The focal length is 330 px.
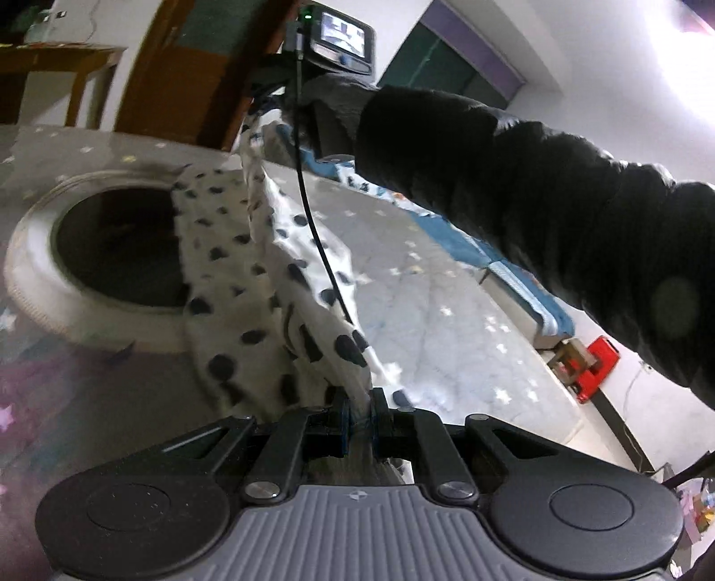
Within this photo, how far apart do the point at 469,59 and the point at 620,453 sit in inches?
163.09

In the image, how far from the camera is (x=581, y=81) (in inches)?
93.77

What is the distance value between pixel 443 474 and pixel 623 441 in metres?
3.26

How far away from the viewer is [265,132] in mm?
1953

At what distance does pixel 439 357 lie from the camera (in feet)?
1.20

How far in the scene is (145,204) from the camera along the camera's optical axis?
0.31 meters

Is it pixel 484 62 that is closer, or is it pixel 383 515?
pixel 383 515

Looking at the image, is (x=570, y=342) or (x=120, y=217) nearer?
(x=120, y=217)

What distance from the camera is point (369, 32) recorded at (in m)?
0.28

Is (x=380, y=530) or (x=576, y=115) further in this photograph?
(x=576, y=115)

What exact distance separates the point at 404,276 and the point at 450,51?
11.450ft

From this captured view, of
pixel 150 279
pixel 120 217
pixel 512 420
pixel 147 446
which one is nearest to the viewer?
pixel 147 446

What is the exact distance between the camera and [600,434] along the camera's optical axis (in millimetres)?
2068

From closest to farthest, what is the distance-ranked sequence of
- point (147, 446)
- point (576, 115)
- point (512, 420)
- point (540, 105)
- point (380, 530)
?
point (380, 530) < point (147, 446) < point (512, 420) < point (576, 115) < point (540, 105)

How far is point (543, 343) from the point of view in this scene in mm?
2481

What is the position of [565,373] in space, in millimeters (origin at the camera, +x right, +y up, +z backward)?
(1509, -433, -2079)

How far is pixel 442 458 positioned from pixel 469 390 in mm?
298

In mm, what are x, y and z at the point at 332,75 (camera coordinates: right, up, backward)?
(-25, 216, -243)

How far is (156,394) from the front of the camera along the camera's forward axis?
0.564 ft

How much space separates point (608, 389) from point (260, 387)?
10.104 feet

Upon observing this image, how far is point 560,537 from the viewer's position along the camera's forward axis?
38mm

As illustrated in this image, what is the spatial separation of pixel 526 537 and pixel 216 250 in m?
0.34

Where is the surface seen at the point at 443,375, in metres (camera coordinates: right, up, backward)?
(0.090, -0.064, -0.343)
